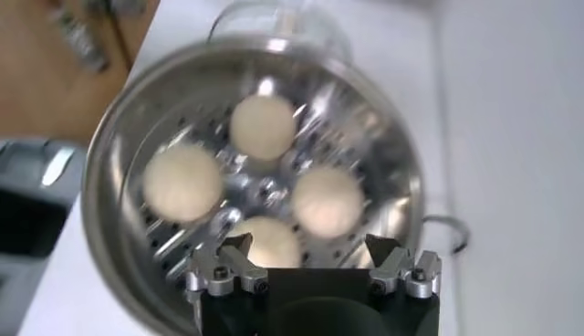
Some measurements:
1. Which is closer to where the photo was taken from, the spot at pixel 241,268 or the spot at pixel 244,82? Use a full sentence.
Looking at the spot at pixel 241,268 and the spot at pixel 244,82, the camera sits closer to the spot at pixel 241,268.
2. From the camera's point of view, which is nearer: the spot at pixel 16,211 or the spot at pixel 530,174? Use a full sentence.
Of the spot at pixel 16,211 and the spot at pixel 530,174, the lower depth value goes to the spot at pixel 530,174.
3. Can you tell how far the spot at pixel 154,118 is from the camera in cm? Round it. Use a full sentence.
Seen from the camera, the spot at pixel 154,118 lies at a depth of 32 cm.
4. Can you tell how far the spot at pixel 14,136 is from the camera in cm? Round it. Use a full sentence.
The estimated depth of the spot at pixel 14,136 from the camera is 116 cm.
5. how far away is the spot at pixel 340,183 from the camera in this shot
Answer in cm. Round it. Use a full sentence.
The spot at pixel 340,183 sits 30 cm from the camera.
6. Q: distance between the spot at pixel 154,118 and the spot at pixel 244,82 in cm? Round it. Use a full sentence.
The distance separating the spot at pixel 154,118 and the spot at pixel 244,82 is roughly 11 cm.
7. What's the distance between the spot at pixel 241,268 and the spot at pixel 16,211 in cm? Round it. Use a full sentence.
The vector from the spot at pixel 241,268 to the spot at pixel 16,211 has a length of 92 cm.
